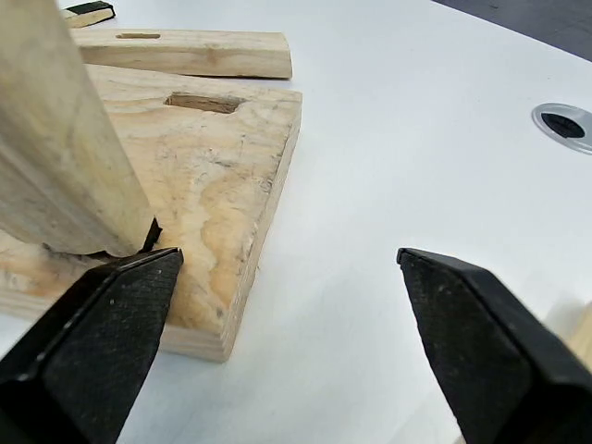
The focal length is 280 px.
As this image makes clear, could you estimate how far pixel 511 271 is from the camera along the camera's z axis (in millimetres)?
134

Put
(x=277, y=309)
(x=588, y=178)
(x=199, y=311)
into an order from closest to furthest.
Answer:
(x=199, y=311) → (x=277, y=309) → (x=588, y=178)

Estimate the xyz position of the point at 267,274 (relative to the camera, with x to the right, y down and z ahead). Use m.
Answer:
(-0.011, 0.015, 0.125)

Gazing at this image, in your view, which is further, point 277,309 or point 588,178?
point 588,178

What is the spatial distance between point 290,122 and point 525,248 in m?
0.136

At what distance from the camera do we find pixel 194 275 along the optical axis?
0.097 m

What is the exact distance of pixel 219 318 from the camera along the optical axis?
90mm

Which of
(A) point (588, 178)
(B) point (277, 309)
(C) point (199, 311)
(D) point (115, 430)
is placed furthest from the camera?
(A) point (588, 178)

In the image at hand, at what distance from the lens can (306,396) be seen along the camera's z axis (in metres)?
0.100

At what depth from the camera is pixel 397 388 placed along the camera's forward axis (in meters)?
0.102

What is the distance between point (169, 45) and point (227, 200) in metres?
0.167

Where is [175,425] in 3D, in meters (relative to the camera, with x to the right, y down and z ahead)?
(-0.039, 0.062, 0.094)

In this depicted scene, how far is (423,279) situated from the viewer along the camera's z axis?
0.082 meters

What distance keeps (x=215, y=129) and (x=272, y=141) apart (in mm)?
30

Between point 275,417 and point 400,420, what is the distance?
0.142 feet

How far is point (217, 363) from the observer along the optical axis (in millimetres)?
104

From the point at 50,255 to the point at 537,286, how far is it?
0.200 metres

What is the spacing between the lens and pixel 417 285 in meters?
0.086

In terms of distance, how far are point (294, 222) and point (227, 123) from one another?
0.062 m

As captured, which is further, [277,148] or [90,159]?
[277,148]

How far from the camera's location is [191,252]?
0.333 feet

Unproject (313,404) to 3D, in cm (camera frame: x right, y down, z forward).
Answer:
(0.7, 5.8, 9.9)

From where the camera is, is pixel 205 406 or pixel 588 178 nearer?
pixel 205 406
